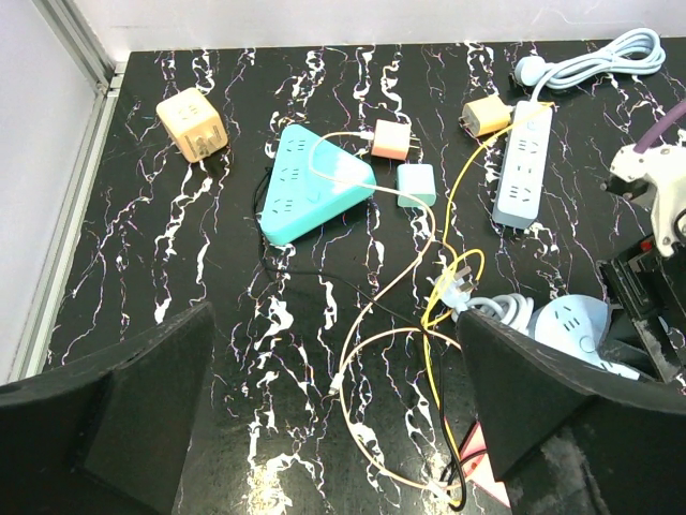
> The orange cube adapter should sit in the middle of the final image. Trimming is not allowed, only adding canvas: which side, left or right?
left
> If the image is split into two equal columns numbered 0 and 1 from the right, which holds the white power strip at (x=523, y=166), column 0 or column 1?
column 0
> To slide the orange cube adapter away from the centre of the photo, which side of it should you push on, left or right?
right
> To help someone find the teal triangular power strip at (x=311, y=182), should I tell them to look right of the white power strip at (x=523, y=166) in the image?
no
